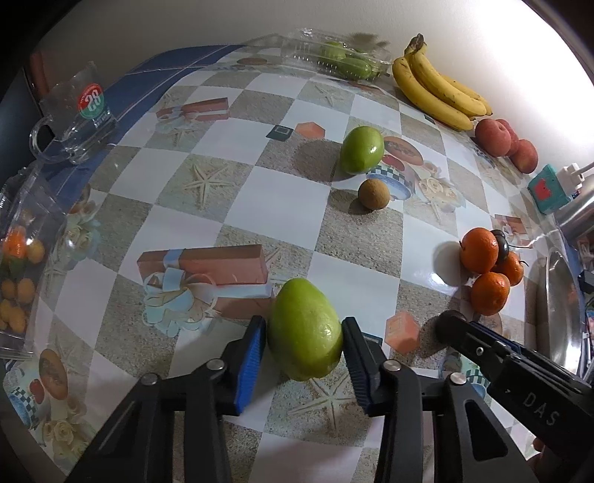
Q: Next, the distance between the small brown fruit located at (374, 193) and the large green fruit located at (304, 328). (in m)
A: 0.110 metres
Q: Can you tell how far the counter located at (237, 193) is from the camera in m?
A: 0.163 metres
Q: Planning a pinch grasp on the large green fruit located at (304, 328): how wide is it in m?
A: 0.037 metres
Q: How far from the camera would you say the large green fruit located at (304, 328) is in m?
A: 0.101 metres
